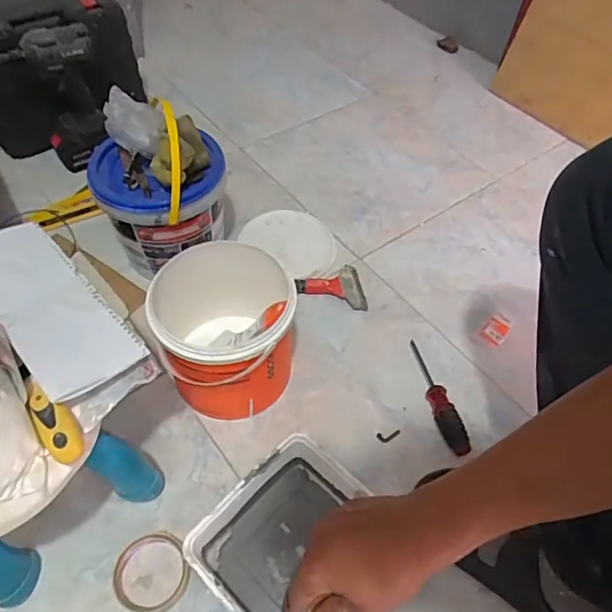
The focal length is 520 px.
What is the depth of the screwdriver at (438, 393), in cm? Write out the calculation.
Opposite edges: (409, 342), (466, 455)
True size across the line of sight ≈ 18.7 cm
Apparent size = √((466 - 409)² + (455 - 342)²) = 127 px
Distance = focal length · true size / apparent size = 520 · 18.7 / 127 = 76.6 cm
